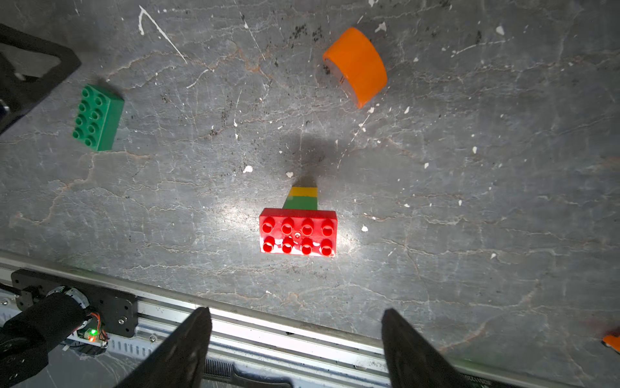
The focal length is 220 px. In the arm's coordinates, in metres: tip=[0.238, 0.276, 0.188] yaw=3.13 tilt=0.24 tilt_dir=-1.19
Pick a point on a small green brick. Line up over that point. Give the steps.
Small green brick: at (100, 108)
Spot straight below the gripper: (309, 235)
Gap right in the image ≈ -0.243 m
Gap up in the image ≈ 0.100 m
Image right, in the arm's axes = (cos(yaw), sin(yaw)) = (cos(3.13), sin(3.13)) = (-1.000, 0.012)
Image up, in the arm's axes = (-sin(yaw), cos(yaw)) = (-0.012, -1.000)
Move = gap right · image right + gap up · image up = -0.243 · (-1.000, 0.012) + 0.100 · (-0.012, -1.000) = (0.242, -0.103) m
New position = tip + move = (0.238, 0.276) + (0.242, -0.103) = (0.480, 0.173) m
Length of the move = √(0.242² + (-0.103)²) = 0.263 m
Already lined up (within 0.02 m)? 0.263 ≥ 0.02, so no
